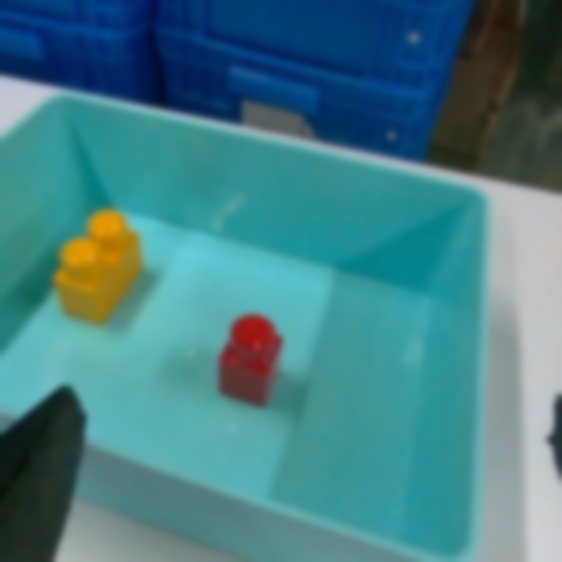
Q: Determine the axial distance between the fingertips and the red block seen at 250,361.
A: The red block seen at 250,361 is 17.7 cm ahead.
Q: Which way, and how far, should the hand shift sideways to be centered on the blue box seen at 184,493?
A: About 4.1 cm to the left.
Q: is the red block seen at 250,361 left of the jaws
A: Yep
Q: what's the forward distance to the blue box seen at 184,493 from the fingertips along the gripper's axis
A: 7.6 cm ahead.
